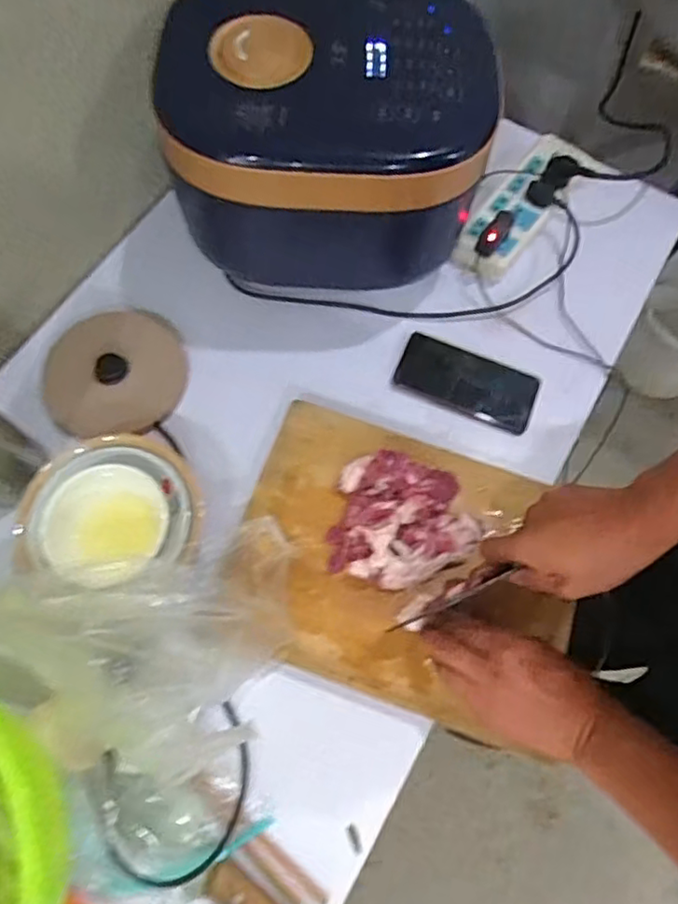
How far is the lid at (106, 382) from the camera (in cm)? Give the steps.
Opposite edges: (41, 376), (189, 376)
Physical size: about 16.8 cm
Size in the image = 189 - 41 = 148 px
Focal length: about 620 px
Distance = focal length * physical size / size in the image = 620 * 16.8 / 148 = 70.4 cm
